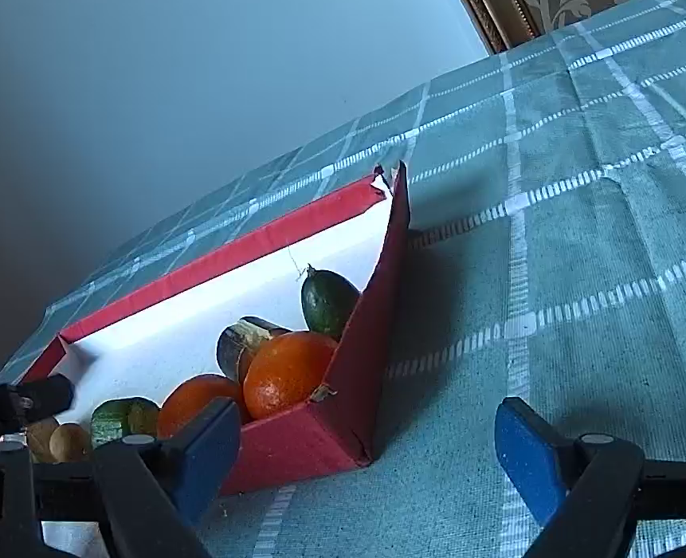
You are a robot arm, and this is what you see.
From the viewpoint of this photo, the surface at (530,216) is 28.5 centimeters away.
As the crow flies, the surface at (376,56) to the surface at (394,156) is 46.8 centimeters.
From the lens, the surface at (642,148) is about 27.8 centimeters away.
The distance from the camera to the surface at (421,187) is 40.2 centimeters.
